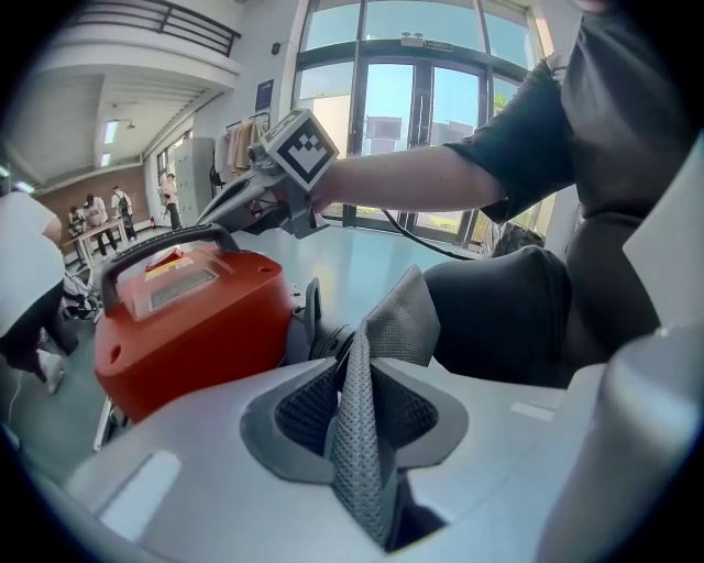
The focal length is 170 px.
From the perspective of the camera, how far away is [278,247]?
1428 mm

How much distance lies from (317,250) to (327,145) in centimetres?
133.1

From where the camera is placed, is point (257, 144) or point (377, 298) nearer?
point (257, 144)

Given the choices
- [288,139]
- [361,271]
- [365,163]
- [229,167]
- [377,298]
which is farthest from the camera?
[229,167]

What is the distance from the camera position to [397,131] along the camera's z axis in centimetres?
154.9

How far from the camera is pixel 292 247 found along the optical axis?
1.46 meters

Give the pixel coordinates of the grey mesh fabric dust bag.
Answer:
(402,324)

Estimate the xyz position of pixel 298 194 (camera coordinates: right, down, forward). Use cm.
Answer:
(-6.0, -9.7, 17.5)

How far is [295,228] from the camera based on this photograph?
9.07 inches

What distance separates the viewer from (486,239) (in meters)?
1.62

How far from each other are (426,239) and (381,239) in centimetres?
64.6

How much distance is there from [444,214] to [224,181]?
9.750ft

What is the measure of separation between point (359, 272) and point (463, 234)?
1657 mm

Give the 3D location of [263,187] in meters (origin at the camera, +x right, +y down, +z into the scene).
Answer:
(-0.094, -0.097, 0.153)

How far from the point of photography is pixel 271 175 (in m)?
0.15

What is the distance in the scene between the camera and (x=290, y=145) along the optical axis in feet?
0.44

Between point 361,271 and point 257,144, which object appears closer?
point 257,144

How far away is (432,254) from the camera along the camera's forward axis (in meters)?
1.61
